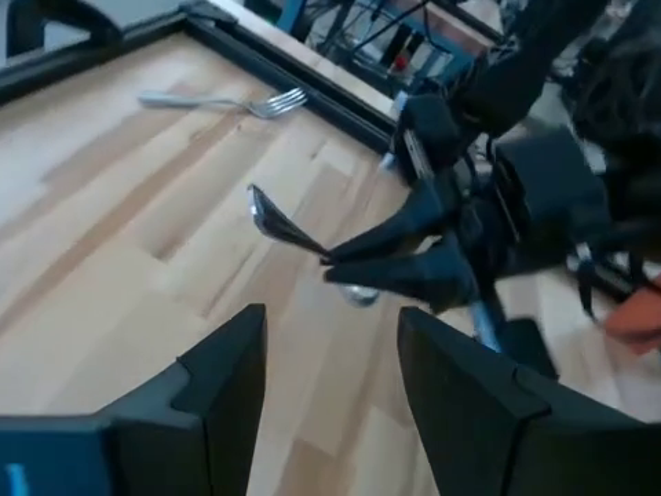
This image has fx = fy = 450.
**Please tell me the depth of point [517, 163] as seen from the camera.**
Looks like 0.221 m.

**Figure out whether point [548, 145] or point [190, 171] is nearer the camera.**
Pretty sure it's point [548, 145].

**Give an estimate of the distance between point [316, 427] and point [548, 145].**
roughly 0.218 m

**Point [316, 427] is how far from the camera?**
Looks like 0.297 m.

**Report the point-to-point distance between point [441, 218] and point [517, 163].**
Looks like 0.056 m.

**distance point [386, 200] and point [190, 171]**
Straight line: 0.233 m.

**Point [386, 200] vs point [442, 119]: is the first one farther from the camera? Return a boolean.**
true

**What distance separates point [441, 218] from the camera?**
About 0.265 m.

